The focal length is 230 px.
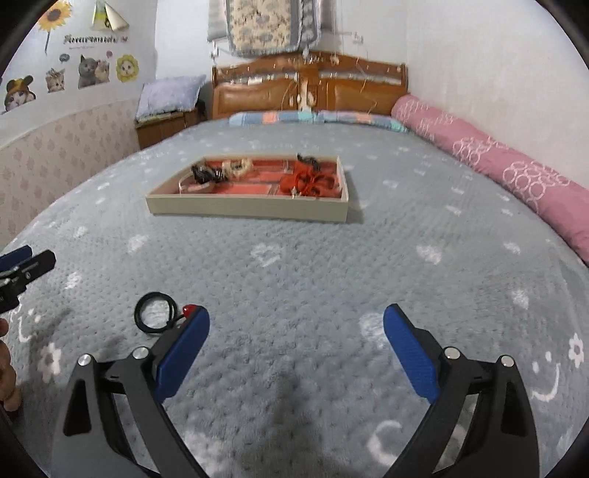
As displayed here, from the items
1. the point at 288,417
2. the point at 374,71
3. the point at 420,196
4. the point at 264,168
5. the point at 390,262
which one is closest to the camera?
the point at 288,417

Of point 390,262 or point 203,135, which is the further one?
point 203,135

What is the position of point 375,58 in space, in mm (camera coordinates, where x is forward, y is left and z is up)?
(1464, -725, 1665)

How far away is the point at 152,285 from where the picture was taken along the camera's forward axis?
20.9 centimetres

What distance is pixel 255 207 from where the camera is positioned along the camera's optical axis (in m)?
0.307

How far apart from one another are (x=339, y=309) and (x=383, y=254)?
9.9cm

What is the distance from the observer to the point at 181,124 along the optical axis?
1.575 meters

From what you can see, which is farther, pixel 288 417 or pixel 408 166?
pixel 408 166

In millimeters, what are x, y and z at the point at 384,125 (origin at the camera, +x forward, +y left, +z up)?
(1336, -618, 807)

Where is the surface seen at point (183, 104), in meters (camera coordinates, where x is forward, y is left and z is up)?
(1.505, 0.951, 1.174)

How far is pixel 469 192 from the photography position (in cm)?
42.5

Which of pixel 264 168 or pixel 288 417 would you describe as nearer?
pixel 288 417

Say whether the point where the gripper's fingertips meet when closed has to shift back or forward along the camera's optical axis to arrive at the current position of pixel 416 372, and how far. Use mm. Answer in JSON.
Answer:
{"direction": "back", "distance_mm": 59}

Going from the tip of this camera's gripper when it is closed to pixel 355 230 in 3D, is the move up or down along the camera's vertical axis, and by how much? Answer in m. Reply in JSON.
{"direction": "up", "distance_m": 0.051}

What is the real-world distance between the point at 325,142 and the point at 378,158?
0.274m

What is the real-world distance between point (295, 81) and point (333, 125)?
0.729 meters

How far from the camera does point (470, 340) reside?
0.456ft

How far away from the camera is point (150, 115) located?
152.2 centimetres

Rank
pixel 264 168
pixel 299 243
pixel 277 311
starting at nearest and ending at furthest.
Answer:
1. pixel 277 311
2. pixel 299 243
3. pixel 264 168

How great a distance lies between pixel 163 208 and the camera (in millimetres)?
329

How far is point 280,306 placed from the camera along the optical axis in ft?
0.637

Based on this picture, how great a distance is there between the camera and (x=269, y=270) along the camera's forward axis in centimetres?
23.3

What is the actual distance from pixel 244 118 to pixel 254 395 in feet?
5.347

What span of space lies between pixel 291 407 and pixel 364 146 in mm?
833

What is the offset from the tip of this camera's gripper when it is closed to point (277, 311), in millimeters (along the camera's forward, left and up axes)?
(61, 16, -24)

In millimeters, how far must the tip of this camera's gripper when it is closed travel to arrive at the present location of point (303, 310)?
67

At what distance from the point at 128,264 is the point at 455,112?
164.0cm
